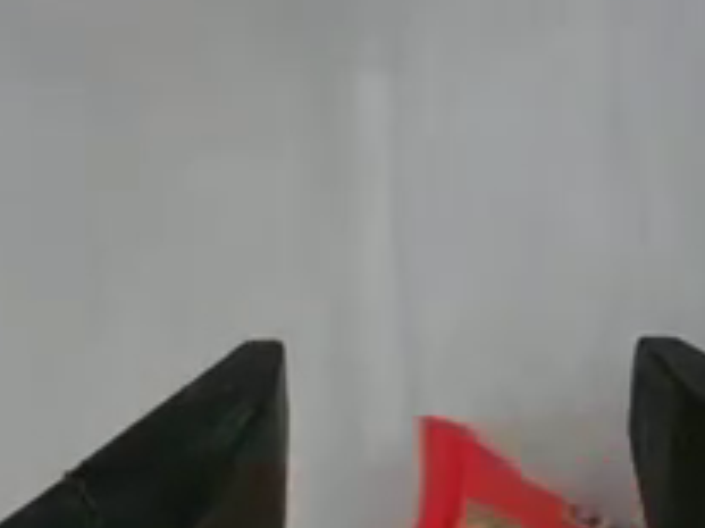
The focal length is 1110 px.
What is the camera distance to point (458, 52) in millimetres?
209

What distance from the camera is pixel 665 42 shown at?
0.20m

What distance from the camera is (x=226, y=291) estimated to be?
0.21 meters

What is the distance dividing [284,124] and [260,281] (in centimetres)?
3.1

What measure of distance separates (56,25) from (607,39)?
113 millimetres

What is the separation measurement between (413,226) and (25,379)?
0.08 metres

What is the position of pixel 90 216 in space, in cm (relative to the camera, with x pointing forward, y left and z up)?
(22.2, 5.3, 1.0)

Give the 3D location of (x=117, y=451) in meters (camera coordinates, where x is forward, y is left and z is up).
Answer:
(0.081, 0.017, -0.014)

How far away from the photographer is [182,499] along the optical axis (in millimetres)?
73

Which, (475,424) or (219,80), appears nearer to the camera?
(475,424)

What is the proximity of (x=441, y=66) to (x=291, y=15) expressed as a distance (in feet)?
0.11

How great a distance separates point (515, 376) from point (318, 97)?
0.07 m

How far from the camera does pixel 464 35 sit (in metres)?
0.21

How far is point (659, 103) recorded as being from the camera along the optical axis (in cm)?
19.9

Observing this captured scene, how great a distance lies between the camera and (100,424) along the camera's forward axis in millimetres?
216

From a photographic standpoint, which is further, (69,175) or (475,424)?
(69,175)

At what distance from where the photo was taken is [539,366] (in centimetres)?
19.8

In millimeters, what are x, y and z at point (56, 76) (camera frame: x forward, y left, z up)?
(229, 62, 39)

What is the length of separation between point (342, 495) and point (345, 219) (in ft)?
0.17

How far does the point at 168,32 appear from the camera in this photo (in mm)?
224

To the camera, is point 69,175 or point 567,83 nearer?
point 567,83
